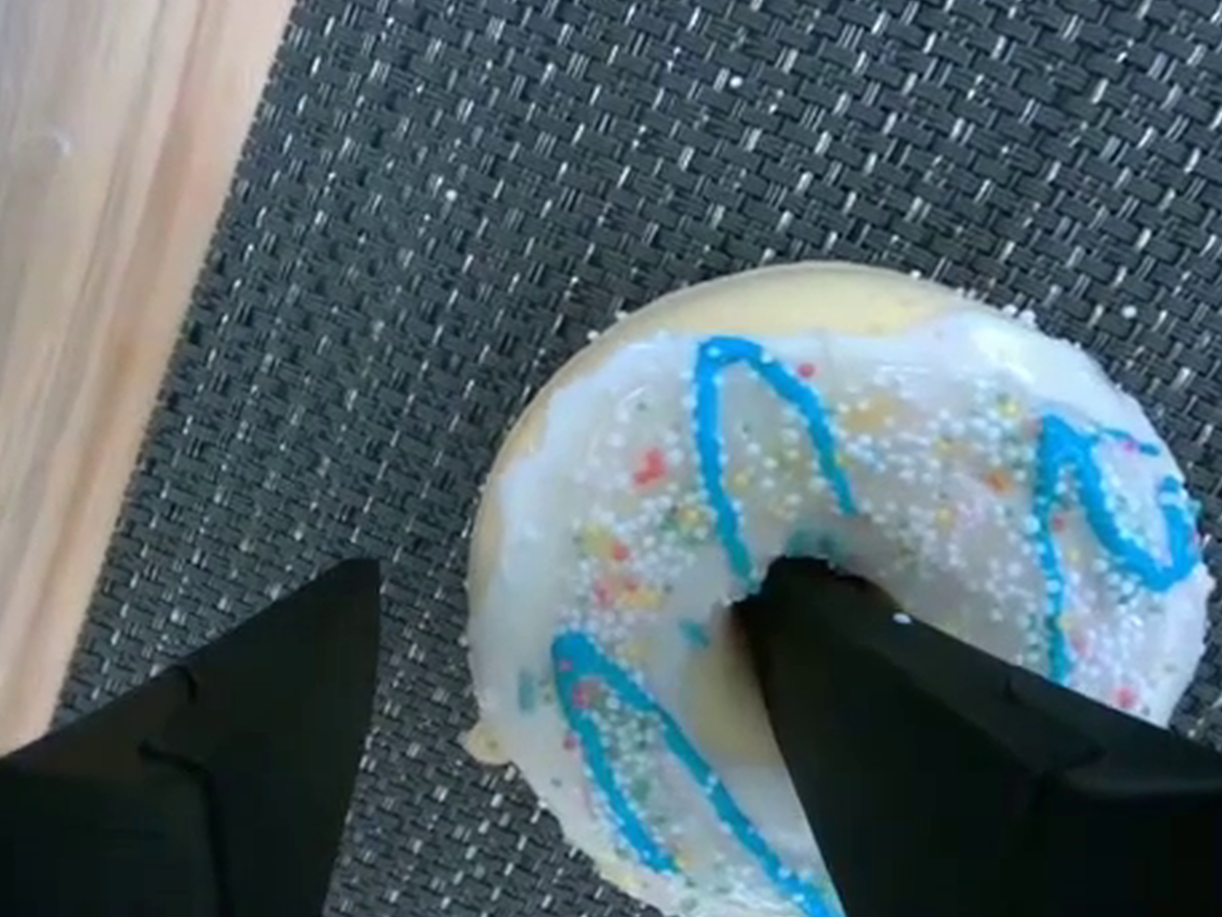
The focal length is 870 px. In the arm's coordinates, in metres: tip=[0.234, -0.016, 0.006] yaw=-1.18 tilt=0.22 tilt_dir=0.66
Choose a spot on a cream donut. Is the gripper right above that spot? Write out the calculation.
Cream donut: pixel (929, 528)
Spot straight below the gripper: (572, 602)
Error right in the image ≈ 0.039 m
Error up in the image ≈ 0.013 m
Image right, in the arm's axes = (cos(yaw), sin(yaw)) = (cos(-1.18), sin(-1.18)) = (0.381, -0.925)
Image up, in the arm's axes = (-sin(yaw), cos(yaw)) = (0.925, 0.381)
Move = error right × image right + error up × image up = 0.039 × (0.381, -0.925) + 0.013 × (0.925, 0.381) = (0.027, -0.031) m
Target = tip + move = (0.234, -0.016) + (0.027, -0.031) = (0.261, -0.047) m
Distance to move = √(0.027² + (-0.031)²) = 0.041 m
Lined up (within 0.02 m)? 0.041 ≥ 0.02, so no
